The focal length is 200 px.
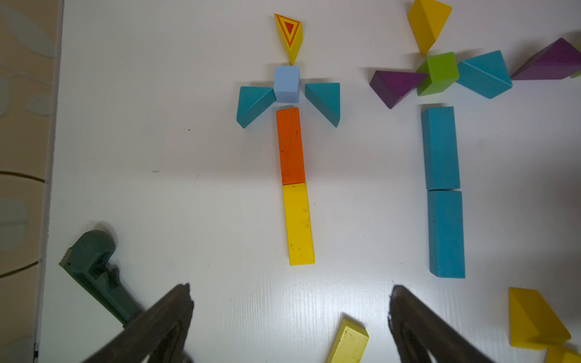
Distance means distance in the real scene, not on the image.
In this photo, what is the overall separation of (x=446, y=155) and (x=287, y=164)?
0.603ft

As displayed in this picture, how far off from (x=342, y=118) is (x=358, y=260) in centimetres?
16.7

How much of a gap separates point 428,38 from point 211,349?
0.443m

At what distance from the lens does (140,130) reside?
290mm

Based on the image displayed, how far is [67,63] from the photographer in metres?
0.311

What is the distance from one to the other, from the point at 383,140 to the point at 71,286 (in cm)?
46.1

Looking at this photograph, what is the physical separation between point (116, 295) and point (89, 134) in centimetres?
21.8

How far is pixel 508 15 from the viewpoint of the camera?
250mm

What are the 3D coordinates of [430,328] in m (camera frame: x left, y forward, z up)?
(-0.047, 0.069, -0.047)

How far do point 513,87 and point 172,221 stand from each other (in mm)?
456

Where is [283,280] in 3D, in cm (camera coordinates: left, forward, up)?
(0.9, 25.3, -11.6)

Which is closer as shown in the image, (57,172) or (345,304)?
(345,304)

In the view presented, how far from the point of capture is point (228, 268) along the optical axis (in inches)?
10.28

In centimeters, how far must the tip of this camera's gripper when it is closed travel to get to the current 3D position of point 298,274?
16.7

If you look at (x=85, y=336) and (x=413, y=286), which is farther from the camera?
(x=85, y=336)

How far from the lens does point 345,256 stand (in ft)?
0.813

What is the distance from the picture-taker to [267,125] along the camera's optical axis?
0.890ft

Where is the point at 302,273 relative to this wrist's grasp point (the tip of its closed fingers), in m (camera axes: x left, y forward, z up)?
(-0.015, 0.156, -0.057)

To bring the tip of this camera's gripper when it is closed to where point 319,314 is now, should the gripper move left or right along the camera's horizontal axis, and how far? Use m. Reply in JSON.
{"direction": "right", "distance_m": 0.036}

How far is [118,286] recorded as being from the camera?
0.266m

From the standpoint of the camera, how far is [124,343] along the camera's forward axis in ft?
0.204

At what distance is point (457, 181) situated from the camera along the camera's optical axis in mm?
230

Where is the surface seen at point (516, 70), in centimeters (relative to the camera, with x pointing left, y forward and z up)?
(-27.4, 24.5, 12.5)

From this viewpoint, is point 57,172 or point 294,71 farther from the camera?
point 57,172

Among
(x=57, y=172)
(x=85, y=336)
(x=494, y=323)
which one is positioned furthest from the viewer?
(x=57, y=172)

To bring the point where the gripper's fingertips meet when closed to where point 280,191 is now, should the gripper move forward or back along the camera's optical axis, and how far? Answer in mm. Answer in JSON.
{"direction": "forward", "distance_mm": 167}

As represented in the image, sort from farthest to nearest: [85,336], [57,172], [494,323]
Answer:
[57,172] → [85,336] → [494,323]
